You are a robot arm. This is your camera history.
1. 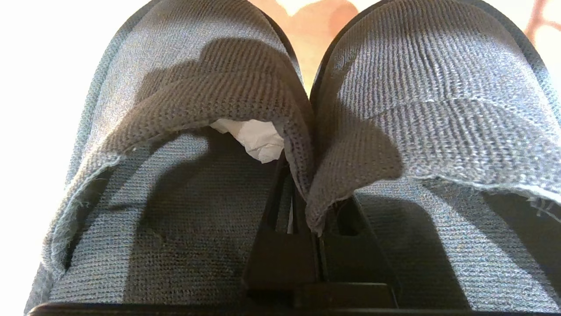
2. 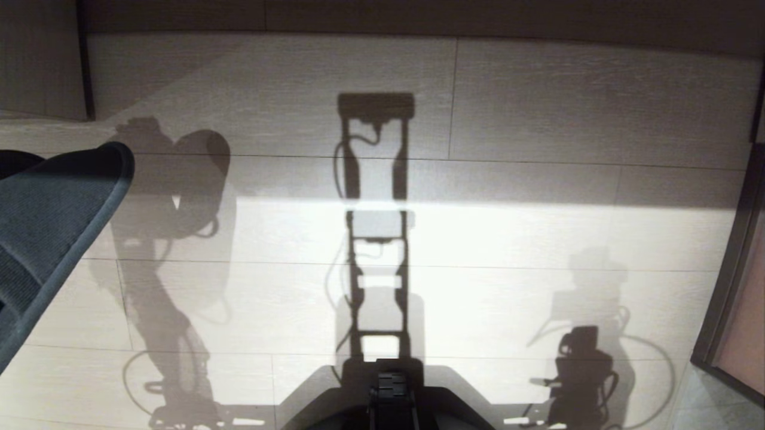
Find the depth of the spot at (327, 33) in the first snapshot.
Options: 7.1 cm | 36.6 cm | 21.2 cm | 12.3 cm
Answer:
36.6 cm
